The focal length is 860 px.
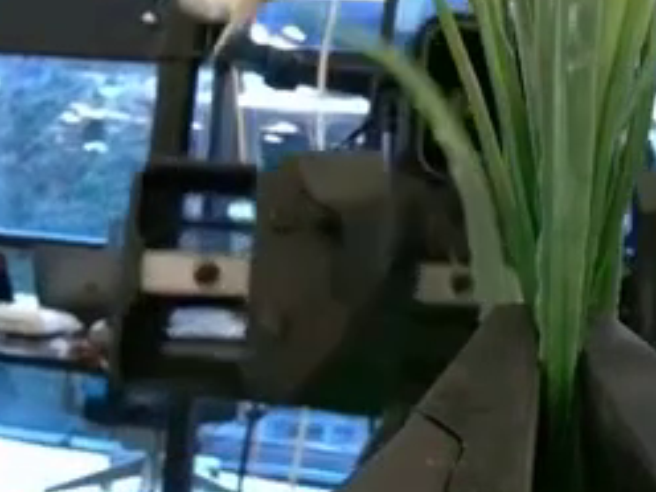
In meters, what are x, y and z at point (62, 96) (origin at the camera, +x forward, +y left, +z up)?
(3.502, 1.010, 0.585)

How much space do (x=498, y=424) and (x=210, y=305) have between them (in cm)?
15.9

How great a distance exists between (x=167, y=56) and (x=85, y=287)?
52.52 inches

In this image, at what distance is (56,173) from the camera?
3.554 metres

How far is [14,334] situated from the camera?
219.0cm

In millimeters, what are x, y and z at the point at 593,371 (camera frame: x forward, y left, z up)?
(86, -27, -13)

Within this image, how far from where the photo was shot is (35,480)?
345.4 cm

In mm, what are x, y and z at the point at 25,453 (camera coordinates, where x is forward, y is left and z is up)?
(3710, 1178, -818)

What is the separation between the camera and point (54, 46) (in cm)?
344.0

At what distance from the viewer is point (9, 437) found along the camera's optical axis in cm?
384.7

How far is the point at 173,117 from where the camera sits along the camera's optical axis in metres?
1.070

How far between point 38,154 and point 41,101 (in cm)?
20.7

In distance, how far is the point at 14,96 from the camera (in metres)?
3.555

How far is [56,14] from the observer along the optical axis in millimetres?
3425

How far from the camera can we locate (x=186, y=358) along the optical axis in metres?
0.222
